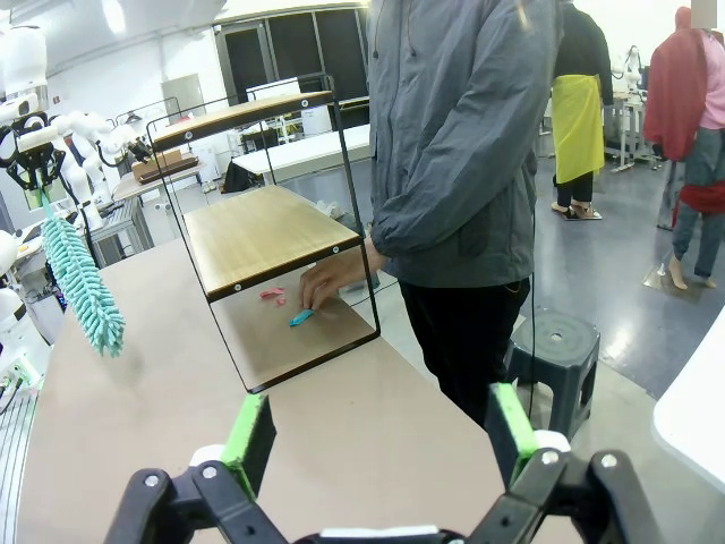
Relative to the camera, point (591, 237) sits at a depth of 2.33 metres.
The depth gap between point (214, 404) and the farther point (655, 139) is 0.96 metres.
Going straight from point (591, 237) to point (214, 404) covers 2.51 metres.
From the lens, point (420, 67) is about 0.56 metres away.
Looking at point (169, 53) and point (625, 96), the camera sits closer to point (625, 96).
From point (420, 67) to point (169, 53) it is 6.20 metres.
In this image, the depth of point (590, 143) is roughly 2.19 metres.
